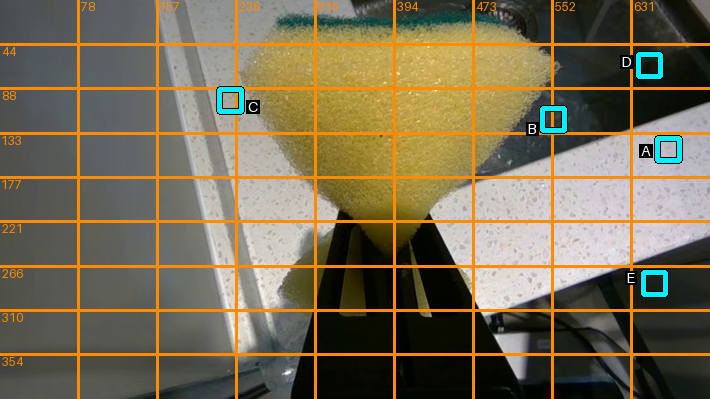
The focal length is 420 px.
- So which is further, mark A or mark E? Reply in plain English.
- From the camera's viewpoint, the farther of mark A and mark E is mark E.
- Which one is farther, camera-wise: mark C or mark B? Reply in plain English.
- Measured from the camera, the farther of mark C and mark B is mark B.
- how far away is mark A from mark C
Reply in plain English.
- Taking depth into account, mark C and mark A are 14.7 inches apart.
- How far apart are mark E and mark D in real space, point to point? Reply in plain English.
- Measured in 3D, the distance from mark E to mark D is 20.7 inches.
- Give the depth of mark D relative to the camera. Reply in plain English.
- The photo places mark D at a depth of 24.0 inches.
